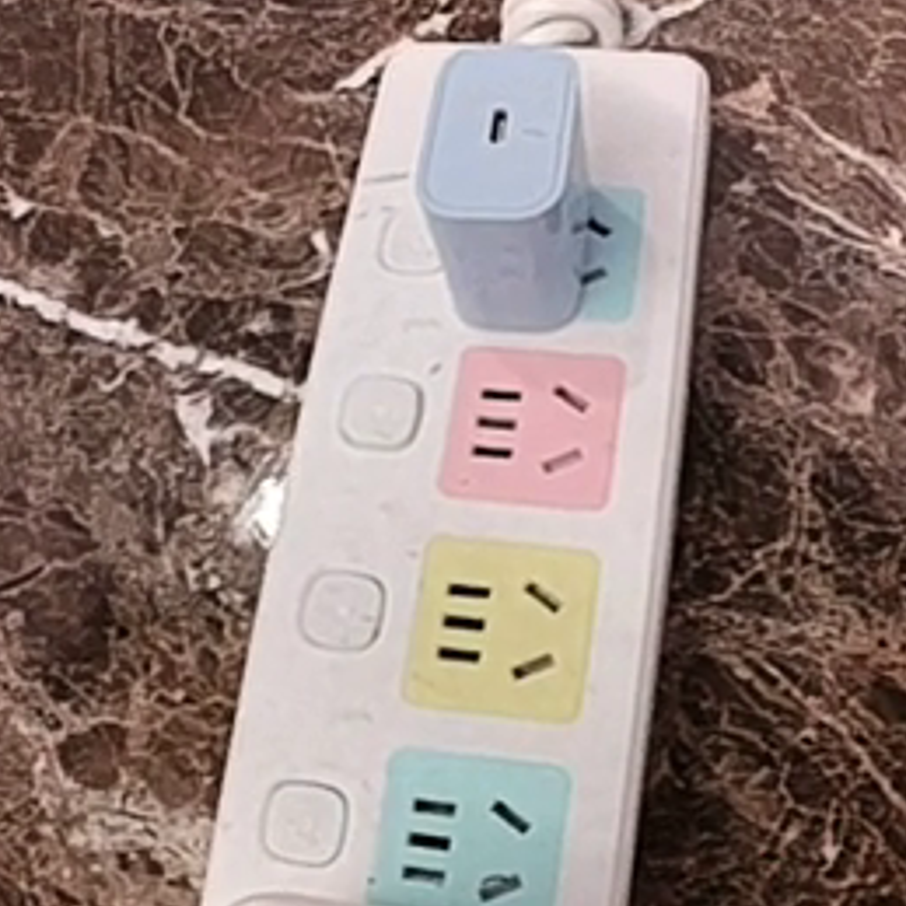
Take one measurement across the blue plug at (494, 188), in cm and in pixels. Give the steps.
Real span ≈ 3.0 cm
Edge pixels: (418, 188), (582, 188)
Span in the image = 582 - 418 = 164 px
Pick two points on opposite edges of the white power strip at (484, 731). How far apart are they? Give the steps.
Real span ≈ 7.7 cm
Edge pixels: (243, 695), (640, 755)
Span in the image = √((640 - 243)² + (755 - 695)²) = 402 px
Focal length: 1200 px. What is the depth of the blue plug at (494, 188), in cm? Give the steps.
Distance from the camera = focal length · real span / span in the image = 1200 · 3.0 / 164 = 22.0 cm
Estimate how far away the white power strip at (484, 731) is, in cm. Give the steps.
Distance from the camera = focal length · real span / span in the image = 1200 · 7.7 / 402 = 23.0 cm
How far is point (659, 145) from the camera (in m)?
0.256
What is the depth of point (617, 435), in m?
0.236
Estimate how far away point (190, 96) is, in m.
0.315
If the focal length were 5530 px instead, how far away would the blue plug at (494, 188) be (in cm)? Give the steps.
Distance from the camera = focal length · real span / span in the image = 5530 · 3.0 / 164 = 101.2 cm
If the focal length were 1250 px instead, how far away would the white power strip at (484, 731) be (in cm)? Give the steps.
Distance from the camera = focal length · real span / span in the image = 1250 · 7.7 / 402 = 23.9 cm
